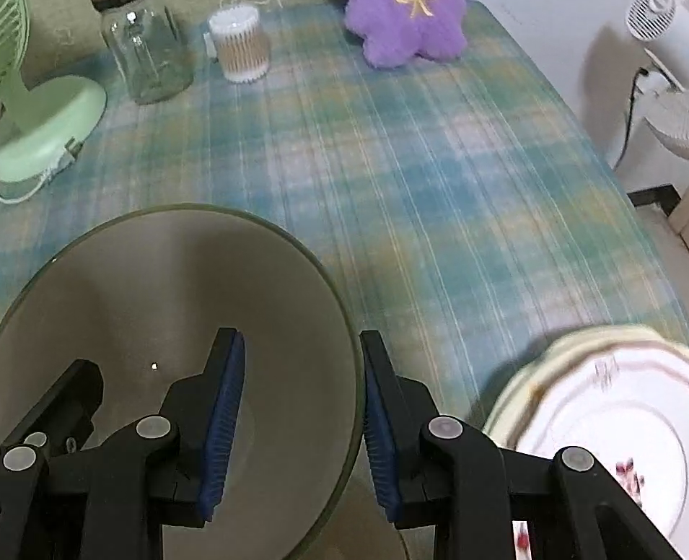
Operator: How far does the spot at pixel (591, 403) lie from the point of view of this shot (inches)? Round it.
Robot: About 9 in.
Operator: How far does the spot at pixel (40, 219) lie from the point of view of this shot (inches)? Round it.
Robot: About 14 in.
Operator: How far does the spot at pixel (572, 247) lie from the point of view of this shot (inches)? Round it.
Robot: About 13 in.
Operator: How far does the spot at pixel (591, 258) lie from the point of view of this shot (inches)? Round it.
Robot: About 13 in.
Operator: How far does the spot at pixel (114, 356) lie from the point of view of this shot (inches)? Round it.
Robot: About 6 in.
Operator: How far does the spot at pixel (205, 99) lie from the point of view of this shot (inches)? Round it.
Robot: About 17 in.
